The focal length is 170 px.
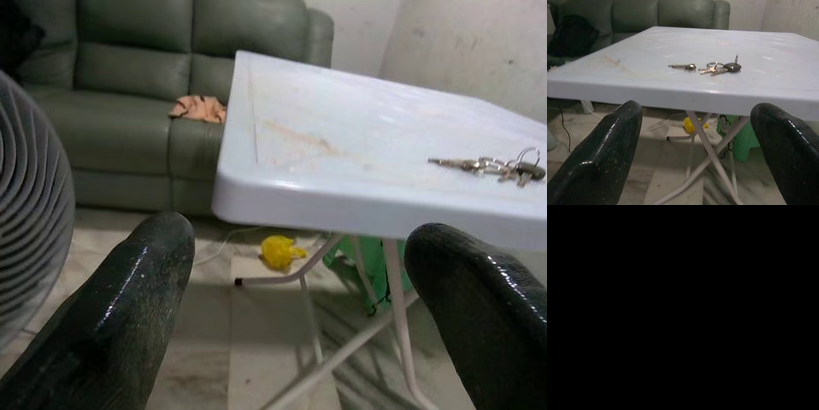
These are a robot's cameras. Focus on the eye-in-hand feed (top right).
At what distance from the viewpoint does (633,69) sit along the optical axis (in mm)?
390

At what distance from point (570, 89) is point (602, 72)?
6.9cm

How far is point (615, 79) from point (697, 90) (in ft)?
0.545

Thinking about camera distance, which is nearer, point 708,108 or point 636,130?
point 636,130

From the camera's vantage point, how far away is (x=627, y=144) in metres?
0.076

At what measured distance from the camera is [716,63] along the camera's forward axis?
41.4 centimetres

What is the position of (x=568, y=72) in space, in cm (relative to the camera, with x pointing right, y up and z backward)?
(-24.3, 5.8, -36.8)

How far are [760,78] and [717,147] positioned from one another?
0.362 meters

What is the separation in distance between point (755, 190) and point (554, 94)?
95.7cm

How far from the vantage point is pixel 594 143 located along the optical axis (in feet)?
0.199

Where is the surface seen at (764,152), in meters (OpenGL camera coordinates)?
(0.042, -0.026, -0.088)

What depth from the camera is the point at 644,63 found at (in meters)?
0.420

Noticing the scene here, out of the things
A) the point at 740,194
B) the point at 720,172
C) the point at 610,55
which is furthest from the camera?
the point at 740,194

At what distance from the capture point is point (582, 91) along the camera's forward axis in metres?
0.334

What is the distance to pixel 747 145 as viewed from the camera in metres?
1.002

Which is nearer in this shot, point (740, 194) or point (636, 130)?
point (636, 130)

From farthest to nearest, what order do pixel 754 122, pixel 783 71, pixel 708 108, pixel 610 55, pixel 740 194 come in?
pixel 740 194 → pixel 610 55 → pixel 783 71 → pixel 708 108 → pixel 754 122

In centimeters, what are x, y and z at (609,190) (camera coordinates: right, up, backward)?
(-2.7, -3.2, -6.3)

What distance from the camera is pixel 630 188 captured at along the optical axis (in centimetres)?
90.7

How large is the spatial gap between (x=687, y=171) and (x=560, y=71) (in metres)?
0.743

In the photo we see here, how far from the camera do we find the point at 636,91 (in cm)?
31.3

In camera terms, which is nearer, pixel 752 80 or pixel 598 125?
pixel 598 125

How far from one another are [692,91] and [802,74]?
24.1 centimetres
